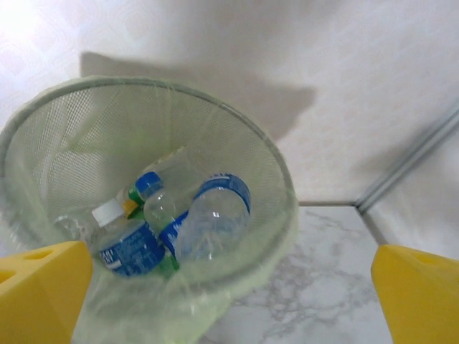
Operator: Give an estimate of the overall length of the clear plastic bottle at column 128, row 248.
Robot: 0.090 meters
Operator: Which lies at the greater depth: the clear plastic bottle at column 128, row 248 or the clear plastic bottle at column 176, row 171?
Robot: the clear plastic bottle at column 176, row 171
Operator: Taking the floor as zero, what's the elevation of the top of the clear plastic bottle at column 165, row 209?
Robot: 0.198 meters
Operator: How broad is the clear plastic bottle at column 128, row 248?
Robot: 0.059 meters
